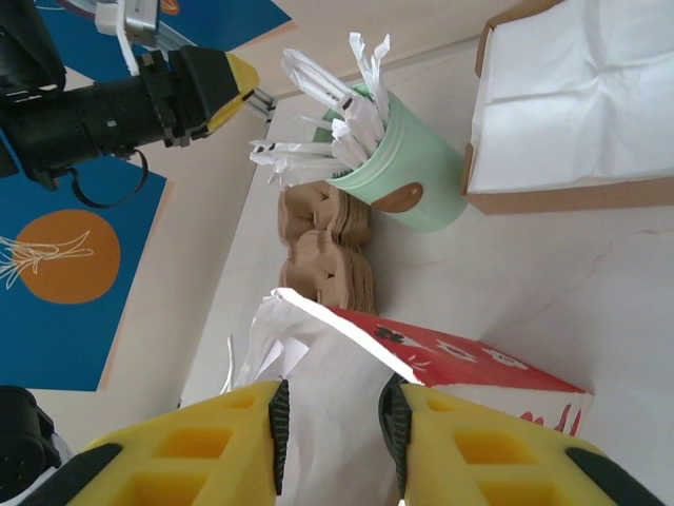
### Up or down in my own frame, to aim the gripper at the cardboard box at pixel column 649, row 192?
down

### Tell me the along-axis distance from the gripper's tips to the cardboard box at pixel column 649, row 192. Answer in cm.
24.1 cm

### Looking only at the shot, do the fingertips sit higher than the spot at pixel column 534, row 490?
yes

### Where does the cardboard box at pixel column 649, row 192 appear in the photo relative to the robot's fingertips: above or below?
above

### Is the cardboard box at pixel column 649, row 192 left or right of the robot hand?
right

